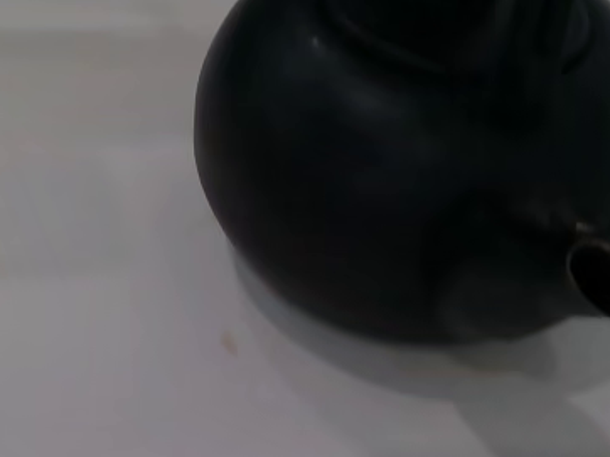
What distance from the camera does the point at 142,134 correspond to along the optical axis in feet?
1.127

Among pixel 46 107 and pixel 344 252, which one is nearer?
pixel 344 252

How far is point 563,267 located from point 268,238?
0.285ft

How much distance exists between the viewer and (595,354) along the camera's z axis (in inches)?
11.57

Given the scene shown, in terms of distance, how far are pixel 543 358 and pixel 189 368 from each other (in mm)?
101

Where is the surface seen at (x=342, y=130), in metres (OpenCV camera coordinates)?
(0.009, -0.023, 0.245)

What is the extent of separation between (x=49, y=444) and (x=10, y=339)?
0.036 metres

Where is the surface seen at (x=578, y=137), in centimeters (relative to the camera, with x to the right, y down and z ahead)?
(6.5, -2.2, 24.5)

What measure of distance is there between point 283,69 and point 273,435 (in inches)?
3.67

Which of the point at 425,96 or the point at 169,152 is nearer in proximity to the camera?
the point at 425,96

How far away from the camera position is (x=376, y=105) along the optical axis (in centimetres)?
24.2

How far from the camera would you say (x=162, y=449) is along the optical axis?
256 millimetres

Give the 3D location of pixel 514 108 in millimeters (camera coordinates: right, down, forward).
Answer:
(48, -28, 237)

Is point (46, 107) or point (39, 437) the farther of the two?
point (46, 107)

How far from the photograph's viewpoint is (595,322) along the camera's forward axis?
30.3 cm

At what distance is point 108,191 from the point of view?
0.322 metres

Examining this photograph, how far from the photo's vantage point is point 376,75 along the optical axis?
24.3 centimetres

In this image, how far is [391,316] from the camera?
0.257m

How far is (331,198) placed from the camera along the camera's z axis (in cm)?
24.7

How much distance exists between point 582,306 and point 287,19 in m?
0.111

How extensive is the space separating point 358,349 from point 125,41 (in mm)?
163
